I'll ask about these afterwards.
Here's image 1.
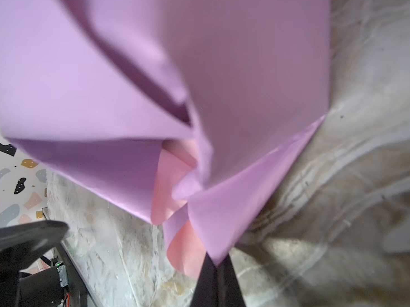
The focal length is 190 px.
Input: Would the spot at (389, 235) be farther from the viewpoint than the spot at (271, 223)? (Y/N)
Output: N.
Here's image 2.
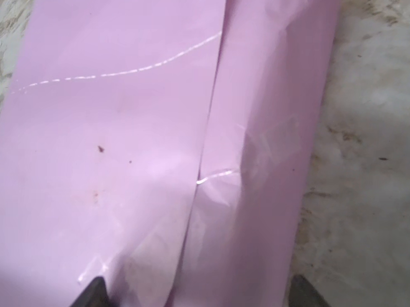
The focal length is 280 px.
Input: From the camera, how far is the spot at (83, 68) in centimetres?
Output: ~11.7 cm.
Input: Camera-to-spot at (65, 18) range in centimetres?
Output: ~12.8 cm.
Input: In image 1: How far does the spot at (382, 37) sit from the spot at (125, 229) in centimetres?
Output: ~23.6 cm.
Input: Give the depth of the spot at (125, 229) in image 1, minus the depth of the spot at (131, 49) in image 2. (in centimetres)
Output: 10.0 cm.
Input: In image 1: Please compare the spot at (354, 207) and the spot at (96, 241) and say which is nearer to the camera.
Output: The spot at (354, 207).
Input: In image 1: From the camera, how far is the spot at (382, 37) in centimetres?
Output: ~5.9 cm.
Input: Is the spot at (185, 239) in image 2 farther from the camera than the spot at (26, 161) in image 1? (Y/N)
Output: N.
